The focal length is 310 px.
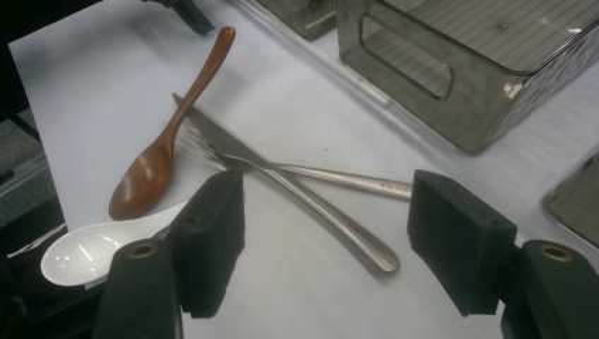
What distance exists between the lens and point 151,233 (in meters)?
0.210

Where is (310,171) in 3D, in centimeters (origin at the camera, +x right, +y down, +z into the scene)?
(0.8, 0.1, 22.3)

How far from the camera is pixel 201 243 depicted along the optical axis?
0.066 metres

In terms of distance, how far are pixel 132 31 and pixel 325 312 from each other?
37.5 centimetres

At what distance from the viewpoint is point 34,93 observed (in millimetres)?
331

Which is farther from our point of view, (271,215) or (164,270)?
(271,215)

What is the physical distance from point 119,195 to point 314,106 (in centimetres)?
16.6

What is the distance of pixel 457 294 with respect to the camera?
0.078m

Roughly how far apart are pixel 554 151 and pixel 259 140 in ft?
0.694

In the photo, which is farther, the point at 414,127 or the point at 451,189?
the point at 414,127

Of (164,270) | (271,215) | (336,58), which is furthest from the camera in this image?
(336,58)

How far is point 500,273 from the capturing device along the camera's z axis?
0.070 metres

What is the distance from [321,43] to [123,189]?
0.219 meters

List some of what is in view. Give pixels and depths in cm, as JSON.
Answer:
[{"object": "knife", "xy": [212, 130], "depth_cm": 24.5}, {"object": "wooden spoon", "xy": [151, 165], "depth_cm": 23.2}, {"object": "fork", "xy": [199, 149], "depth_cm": 25.0}, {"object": "white spoon", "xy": [92, 245], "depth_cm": 20.9}, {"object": "bin wall", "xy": [438, 78], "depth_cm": 25.3}]

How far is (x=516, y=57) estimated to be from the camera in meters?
0.251

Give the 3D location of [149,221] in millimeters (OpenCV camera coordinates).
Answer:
(-106, 36, 216)

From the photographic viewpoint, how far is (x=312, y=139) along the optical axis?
0.244 m

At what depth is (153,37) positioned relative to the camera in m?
0.349
